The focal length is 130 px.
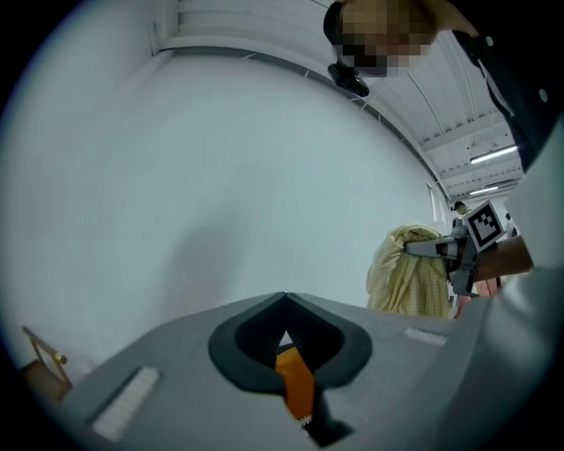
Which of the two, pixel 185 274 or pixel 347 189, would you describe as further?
pixel 347 189

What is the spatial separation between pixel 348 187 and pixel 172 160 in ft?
3.090

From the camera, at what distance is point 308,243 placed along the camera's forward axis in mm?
613

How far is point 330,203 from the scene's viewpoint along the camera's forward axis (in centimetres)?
69.3

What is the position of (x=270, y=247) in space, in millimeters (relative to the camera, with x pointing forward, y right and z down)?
(547, -51, 89)

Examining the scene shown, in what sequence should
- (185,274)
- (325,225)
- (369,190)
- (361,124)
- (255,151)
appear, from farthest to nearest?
(361,124) → (369,190) → (325,225) → (255,151) → (185,274)

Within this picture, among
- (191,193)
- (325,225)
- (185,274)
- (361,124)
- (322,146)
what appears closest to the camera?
(185,274)

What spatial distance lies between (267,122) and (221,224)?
0.596 meters

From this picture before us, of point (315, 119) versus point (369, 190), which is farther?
point (369, 190)

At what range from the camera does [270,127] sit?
0.623m

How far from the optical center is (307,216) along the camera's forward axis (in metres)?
0.630

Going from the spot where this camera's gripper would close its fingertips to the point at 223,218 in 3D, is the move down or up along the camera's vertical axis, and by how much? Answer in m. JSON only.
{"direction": "up", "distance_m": 0.084}

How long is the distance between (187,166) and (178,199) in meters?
0.146

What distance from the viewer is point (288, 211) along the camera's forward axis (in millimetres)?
596

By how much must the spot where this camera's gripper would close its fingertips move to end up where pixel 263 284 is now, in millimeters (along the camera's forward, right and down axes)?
(407, -84, 191)

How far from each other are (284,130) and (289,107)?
25.2cm

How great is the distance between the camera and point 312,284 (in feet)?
1.945

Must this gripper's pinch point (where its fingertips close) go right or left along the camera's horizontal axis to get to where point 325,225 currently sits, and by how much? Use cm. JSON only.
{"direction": "right", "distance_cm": 21.3}

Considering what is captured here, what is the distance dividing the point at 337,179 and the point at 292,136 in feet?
1.174

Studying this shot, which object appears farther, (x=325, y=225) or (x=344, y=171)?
(x=344, y=171)

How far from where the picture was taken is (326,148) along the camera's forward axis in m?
0.747

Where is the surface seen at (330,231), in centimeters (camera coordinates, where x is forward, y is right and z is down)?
(66.8, 25.2, 2.9)

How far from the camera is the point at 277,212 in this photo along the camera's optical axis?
22.72 inches

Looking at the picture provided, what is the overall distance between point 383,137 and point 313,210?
147.8 cm

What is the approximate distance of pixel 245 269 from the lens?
0.501m

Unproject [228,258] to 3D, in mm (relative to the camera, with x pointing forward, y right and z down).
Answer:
(484, -207, 127)

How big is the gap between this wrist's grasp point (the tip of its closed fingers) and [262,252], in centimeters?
43.6
